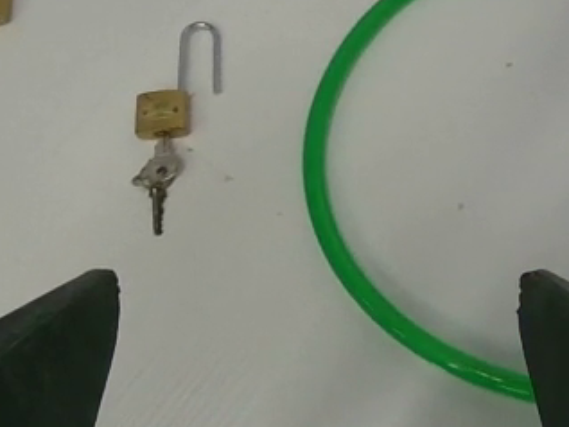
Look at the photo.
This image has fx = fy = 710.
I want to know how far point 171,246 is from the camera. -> ~38.6 cm
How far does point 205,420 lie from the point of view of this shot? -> ~34.8 cm
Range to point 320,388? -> ~34.5 cm
